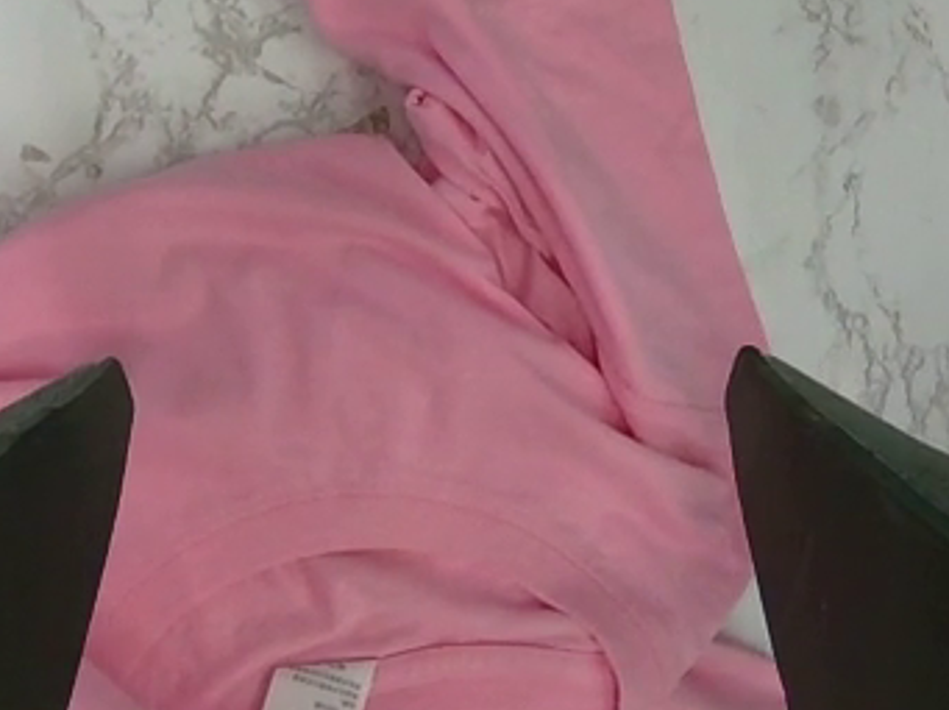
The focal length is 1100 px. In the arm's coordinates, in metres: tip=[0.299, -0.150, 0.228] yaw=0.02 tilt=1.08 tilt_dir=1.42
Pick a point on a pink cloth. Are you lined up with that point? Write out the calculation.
Pink cloth: at (429, 452)
Going straight down, the gripper lands at: (243, 415)
Offset right in the picture ≈ 0.060 m
Offset up in the picture ≈ -0.011 m
Picture right, in the arm's axes = (cos(yaw), sin(yaw)) = (cos(0.02), sin(0.02)) = (1.000, 0.020)
Picture up, in the arm's axes = (-sin(yaw), cos(yaw)) = (-0.020, 1.000)
Move = offset right * picture right + offset up * picture up = 0.060 * (1.000, 0.020) + (-0.011) * (-0.020, 1.000) = (0.060, -0.010) m
New position = tip + move = (0.299, -0.150) + (0.060, -0.010) = (0.359, -0.160) m
Length of the move = sqrt(0.060^2 + (-0.010)^2) = 0.061 m
Lined up (within 0.02 m)? 0.061 >= 0.02, so no
